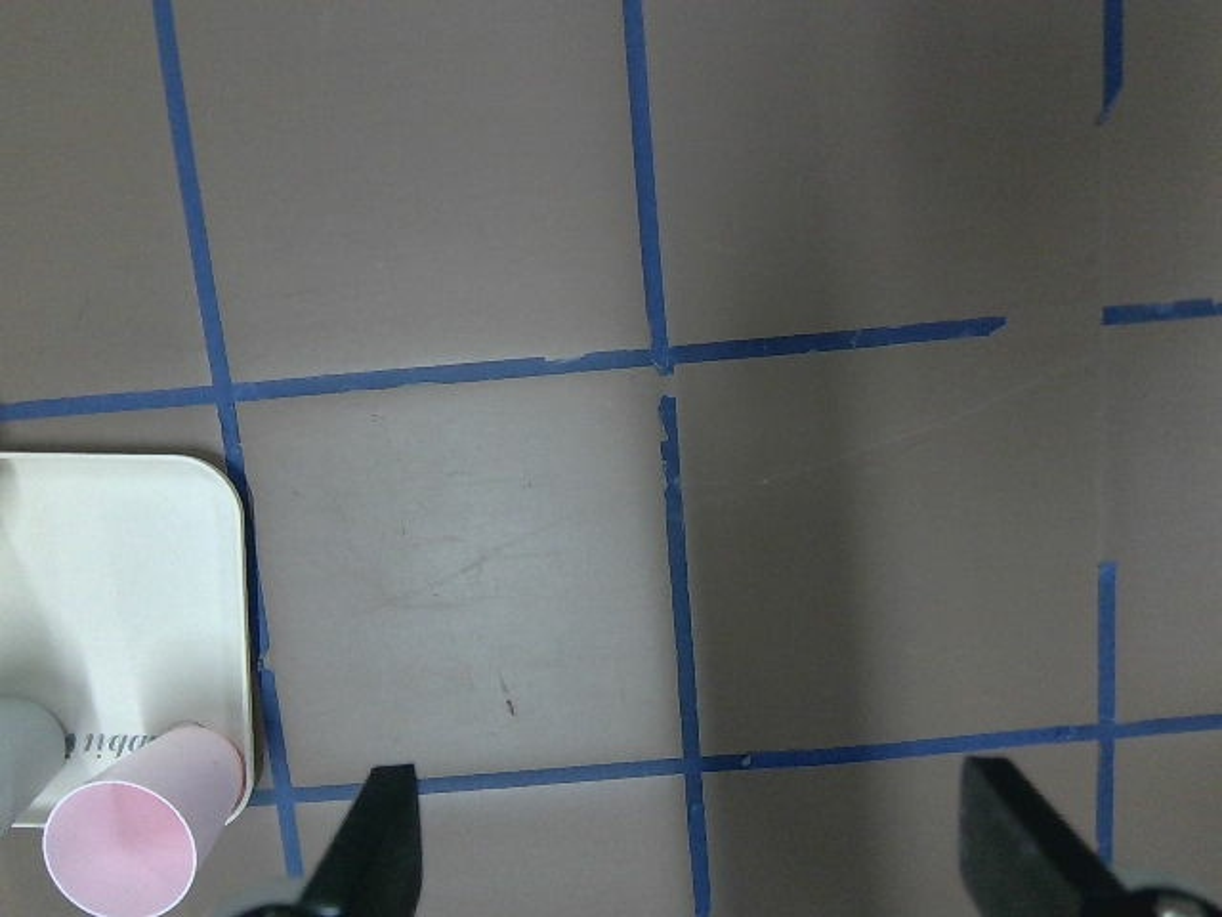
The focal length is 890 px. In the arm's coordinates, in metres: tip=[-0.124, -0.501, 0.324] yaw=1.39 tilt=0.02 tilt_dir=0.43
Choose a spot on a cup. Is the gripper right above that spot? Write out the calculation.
Cup: at (128, 839)
Spot straight below the gripper: (638, 491)
Offset right in the picture: about -0.267 m
Offset up in the picture: about -0.166 m
Picture right, in the arm's axes = (cos(yaw), sin(yaw)) = (cos(1.39), sin(1.39)) = (0.180, 0.984)
Picture up, in the arm's axes = (-sin(yaw), cos(yaw)) = (-0.984, 0.180)
Move = offset right * picture right + offset up * picture up = -0.267 * (0.180, 0.984) + (-0.166) * (-0.984, 0.180) = (0.115, -0.293) m
New position = tip + move = (-0.124, -0.501) + (0.115, -0.293) = (-0.009, -0.794) m
Distance to move = sqrt(0.115^2 + (-0.293)^2) = 0.315 m
Lined up (within 0.02 m)? 0.315 >= 0.02, so no
